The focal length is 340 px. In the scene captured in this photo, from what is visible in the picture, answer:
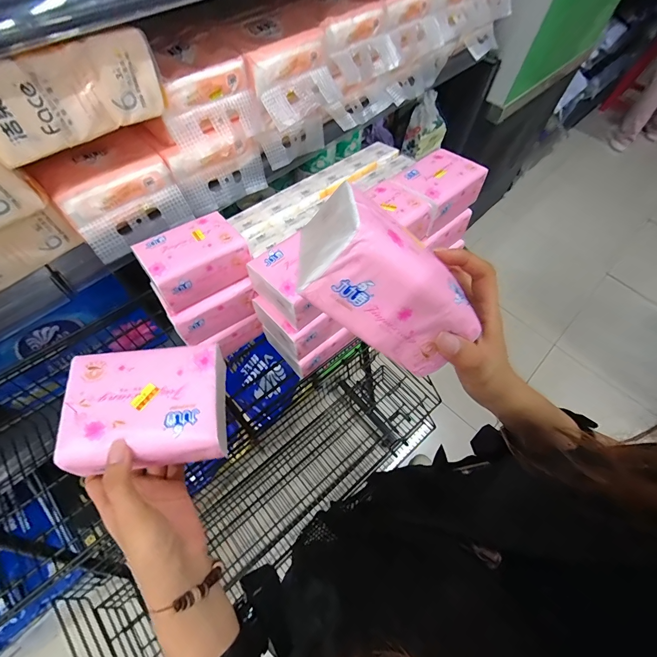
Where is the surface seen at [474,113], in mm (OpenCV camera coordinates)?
(486, -717, 1136)

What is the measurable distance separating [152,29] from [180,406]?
22.40 inches

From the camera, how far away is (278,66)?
1.716 feet

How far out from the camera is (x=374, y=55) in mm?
629

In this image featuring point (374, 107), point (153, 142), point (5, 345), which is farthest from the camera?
point (374, 107)

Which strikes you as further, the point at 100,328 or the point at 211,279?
the point at 100,328

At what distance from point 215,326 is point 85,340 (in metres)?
0.332

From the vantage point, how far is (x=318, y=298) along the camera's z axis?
0.202 m

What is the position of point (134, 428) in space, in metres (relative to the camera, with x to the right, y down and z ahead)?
(-0.150, 0.077, 0.264)

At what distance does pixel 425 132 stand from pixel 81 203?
39.17 inches

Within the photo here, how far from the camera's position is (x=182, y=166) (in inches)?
20.52

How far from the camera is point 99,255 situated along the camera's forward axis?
501 mm

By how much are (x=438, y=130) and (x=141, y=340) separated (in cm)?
106.5

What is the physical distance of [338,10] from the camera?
0.571m

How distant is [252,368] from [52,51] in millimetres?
809

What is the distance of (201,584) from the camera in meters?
0.263

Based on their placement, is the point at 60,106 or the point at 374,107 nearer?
the point at 60,106

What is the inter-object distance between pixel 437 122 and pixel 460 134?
0.574 feet

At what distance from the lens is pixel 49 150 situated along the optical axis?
1.300 feet

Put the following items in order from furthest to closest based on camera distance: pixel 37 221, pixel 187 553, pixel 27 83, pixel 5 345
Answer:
pixel 5 345, pixel 37 221, pixel 27 83, pixel 187 553

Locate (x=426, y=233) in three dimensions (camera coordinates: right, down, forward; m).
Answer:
(0.140, -0.136, 0.490)

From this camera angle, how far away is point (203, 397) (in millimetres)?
281

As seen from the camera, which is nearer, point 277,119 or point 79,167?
point 79,167
